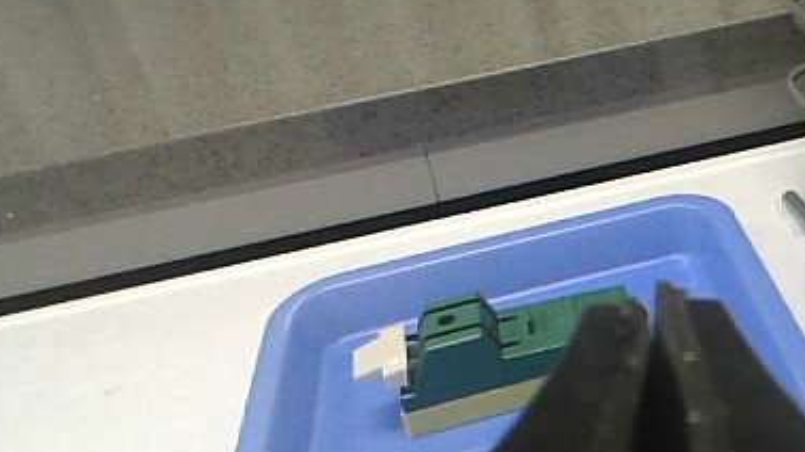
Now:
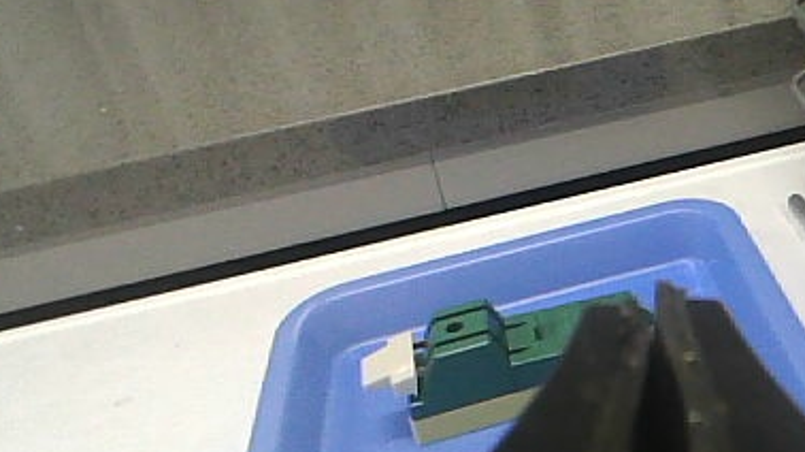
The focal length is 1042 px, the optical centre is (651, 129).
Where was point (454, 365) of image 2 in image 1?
[446, 358]
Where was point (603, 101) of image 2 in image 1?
[598, 95]
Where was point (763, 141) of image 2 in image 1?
[758, 137]
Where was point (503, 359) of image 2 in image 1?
[496, 352]
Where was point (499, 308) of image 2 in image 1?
[492, 301]
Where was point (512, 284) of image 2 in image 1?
[504, 278]
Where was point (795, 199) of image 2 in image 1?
[789, 195]
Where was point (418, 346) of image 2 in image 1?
[410, 338]
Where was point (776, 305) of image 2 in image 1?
[769, 302]
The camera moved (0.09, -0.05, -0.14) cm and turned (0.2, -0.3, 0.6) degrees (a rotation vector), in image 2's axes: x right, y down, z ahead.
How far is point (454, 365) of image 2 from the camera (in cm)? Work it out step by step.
Match in image 1: (446, 358)
Lens distortion: small
With the camera's turn undone = (446, 358) rotated by (-0.2, 0.3, -0.6) degrees = (454, 364)
Disparity in y = 364 - 365 = -1 px, too small to triangulate
Depth by eye: about 49.8 cm
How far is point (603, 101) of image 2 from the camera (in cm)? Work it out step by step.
Match in image 1: (598, 95)
Lens distortion: small
With the camera's turn undone = (598, 95) rotated by (-0.2, 0.3, -0.6) degrees = (603, 99)
Disparity in y = 99 - 101 = -2 px, too small to triangulate
Depth by eye: about 70.1 cm
